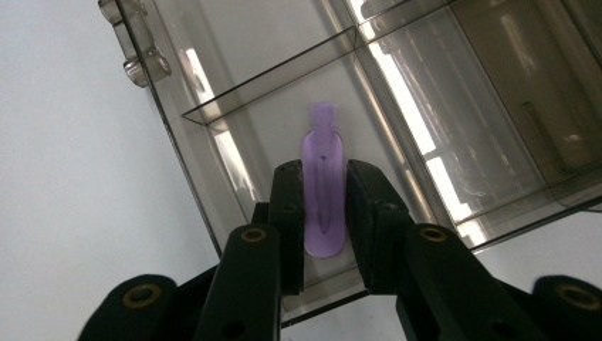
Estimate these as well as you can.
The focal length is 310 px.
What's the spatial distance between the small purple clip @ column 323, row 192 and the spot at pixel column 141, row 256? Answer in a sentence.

distance from the small purple clip @ column 323, row 192 to the spot at pixel column 141, row 256 is roughly 7.9 cm

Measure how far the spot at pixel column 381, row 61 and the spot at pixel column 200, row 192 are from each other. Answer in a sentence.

The straight-line distance between the spot at pixel column 381, row 61 and the spot at pixel column 200, row 192 is 8.2 cm.

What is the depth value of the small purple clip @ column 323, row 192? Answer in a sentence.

In camera coordinates, the small purple clip @ column 323, row 192 has a depth of 9.1 cm.

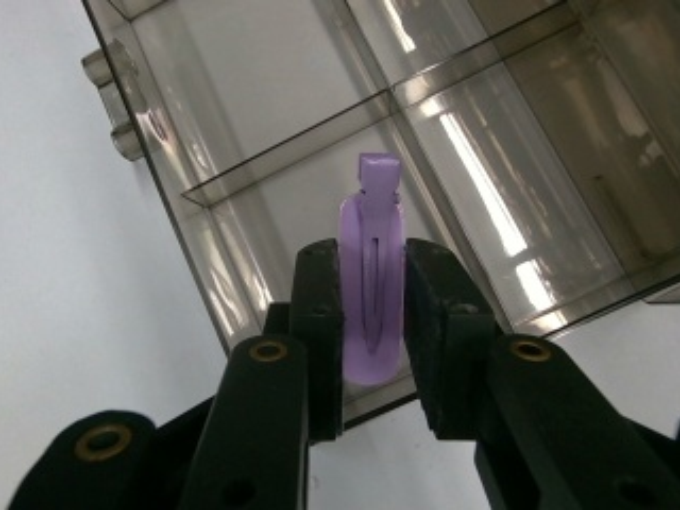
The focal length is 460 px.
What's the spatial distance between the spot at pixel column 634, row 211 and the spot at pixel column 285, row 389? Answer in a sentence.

distance from the spot at pixel column 634, row 211 to the spot at pixel column 285, row 389 is roughly 11.5 cm

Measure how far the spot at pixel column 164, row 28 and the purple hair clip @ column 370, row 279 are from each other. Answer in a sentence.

The straight-line distance between the spot at pixel column 164, row 28 and the purple hair clip @ column 370, row 279 is 11.5 cm.

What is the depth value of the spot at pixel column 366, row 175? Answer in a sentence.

In camera coordinates, the spot at pixel column 366, row 175 has a depth of 8.7 cm.

